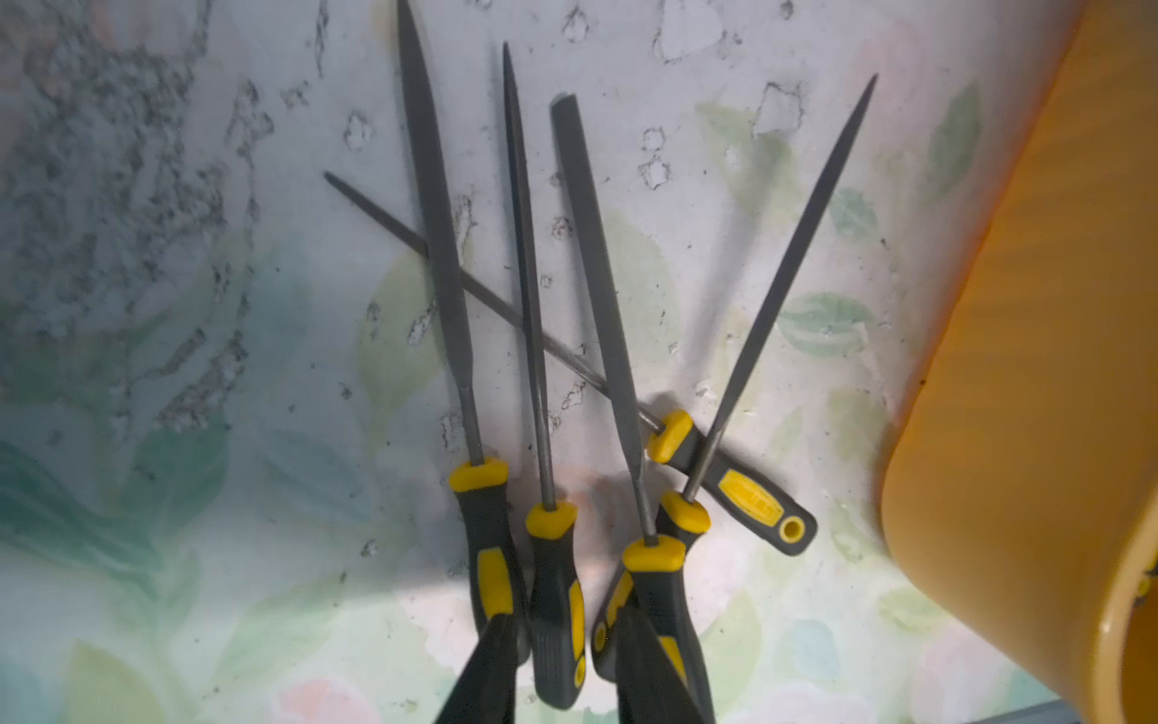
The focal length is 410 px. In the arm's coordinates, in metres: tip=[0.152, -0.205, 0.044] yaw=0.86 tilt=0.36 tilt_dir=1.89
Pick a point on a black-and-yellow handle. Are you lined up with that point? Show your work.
Black-and-yellow handle: pixel (556, 594)
Going straight down, the gripper lands at: (554, 554)
Error right in the picture: about 0.000 m
Error up in the picture: about -0.011 m
Picture right, in the arm's axes = (cos(yaw), sin(yaw)) = (cos(0.86), sin(0.86)) = (0.652, 0.758)
Picture up, in the arm's axes = (-sin(yaw), cos(yaw)) = (-0.758, 0.652)
Move = error right * picture right + error up * picture up = 0.000 * (0.652, 0.758) + (-0.011) * (-0.758, 0.652) = (0.008, -0.007) m
Target = tip + move = (0.152, -0.205) + (0.008, -0.007) = (0.160, -0.212) m
Length of the move = sqrt(0.008^2 + (-0.007)^2) = 0.011 m
Lined up (within 0.02 m)? 0.011 < 0.02, so yes
